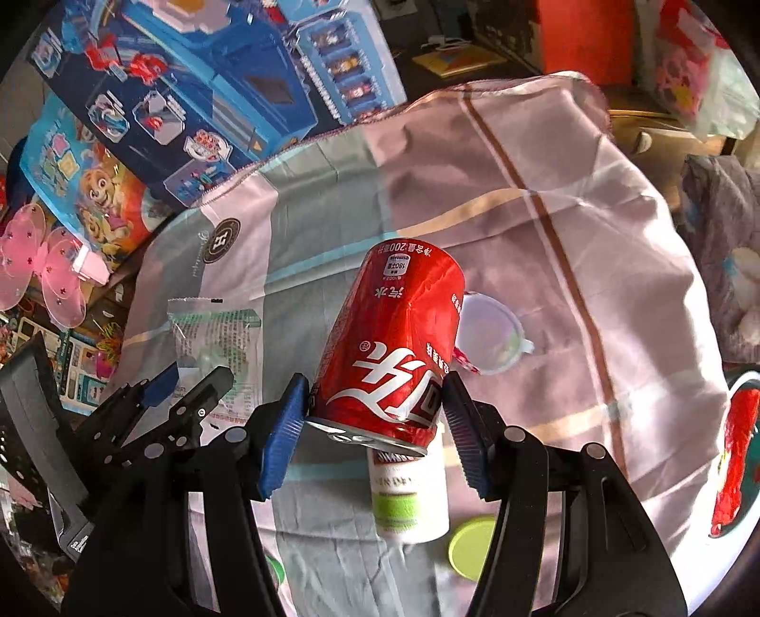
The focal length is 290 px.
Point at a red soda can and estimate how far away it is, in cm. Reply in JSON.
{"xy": [394, 351], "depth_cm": 10.2}
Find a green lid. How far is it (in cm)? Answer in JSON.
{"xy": [473, 546], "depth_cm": 14.8}
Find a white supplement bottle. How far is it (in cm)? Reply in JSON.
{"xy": [411, 494], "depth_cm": 15.0}
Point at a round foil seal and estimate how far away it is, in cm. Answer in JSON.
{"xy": [489, 340], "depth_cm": 20.1}
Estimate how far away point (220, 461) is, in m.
0.060
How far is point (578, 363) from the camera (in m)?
0.183
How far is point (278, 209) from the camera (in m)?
0.372
